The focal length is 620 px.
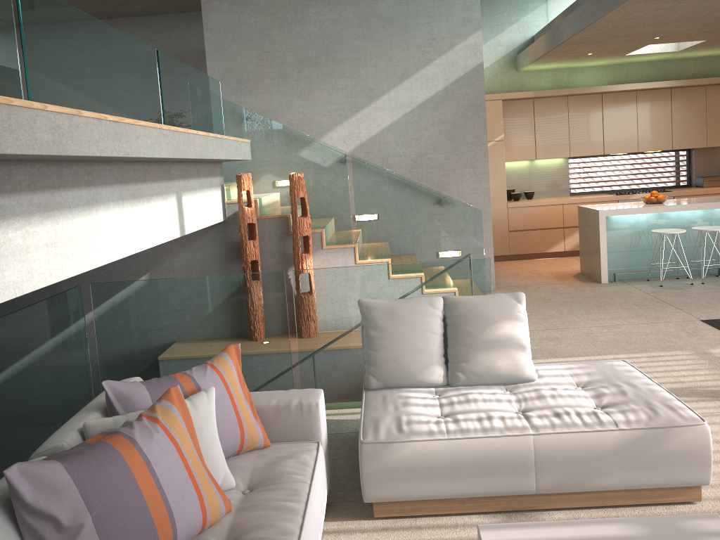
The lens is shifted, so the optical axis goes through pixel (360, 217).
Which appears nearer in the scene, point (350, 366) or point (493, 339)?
point (493, 339)

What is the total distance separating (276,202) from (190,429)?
4.06 metres

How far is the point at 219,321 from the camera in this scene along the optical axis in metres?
4.22

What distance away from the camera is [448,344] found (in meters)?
3.52

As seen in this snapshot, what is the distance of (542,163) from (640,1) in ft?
15.0

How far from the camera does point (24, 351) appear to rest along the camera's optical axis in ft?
11.5

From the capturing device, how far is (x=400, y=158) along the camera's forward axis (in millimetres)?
7512

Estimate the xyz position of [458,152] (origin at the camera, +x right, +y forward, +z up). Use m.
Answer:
(1.19, 7.48, 0.78)

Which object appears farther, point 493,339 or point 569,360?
point 569,360

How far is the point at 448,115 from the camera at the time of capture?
7447mm

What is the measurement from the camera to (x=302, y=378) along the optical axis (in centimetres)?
423

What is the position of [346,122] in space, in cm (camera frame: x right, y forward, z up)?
(-16, 749, 115)

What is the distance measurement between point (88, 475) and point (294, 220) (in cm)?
421

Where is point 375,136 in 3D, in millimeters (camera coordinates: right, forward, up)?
(191, 7495, 987)

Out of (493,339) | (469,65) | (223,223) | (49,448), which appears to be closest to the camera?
(49,448)

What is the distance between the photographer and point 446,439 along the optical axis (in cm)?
282

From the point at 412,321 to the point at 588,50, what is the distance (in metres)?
6.23

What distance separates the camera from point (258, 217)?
244 inches

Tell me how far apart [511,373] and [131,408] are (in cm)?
198

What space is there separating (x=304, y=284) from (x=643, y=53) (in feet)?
23.4

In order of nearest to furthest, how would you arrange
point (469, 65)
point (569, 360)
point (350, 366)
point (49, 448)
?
point (49, 448) → point (350, 366) → point (569, 360) → point (469, 65)

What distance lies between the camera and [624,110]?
9589mm

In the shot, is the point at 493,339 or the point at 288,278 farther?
the point at 288,278
